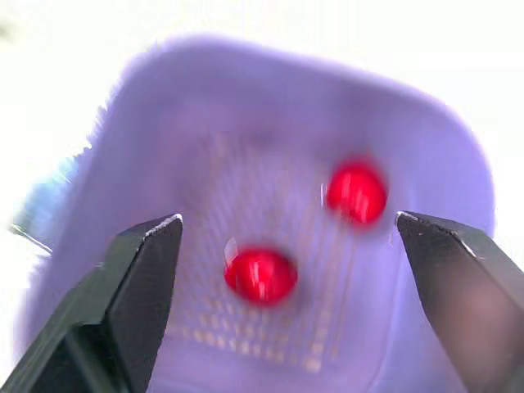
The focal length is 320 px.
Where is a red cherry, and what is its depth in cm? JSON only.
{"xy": [357, 194], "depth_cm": 14.9}
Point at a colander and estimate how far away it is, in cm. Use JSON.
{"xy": [226, 134], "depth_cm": 16.7}
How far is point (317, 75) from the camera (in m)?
0.125
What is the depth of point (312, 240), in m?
0.163
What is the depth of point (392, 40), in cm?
20.4
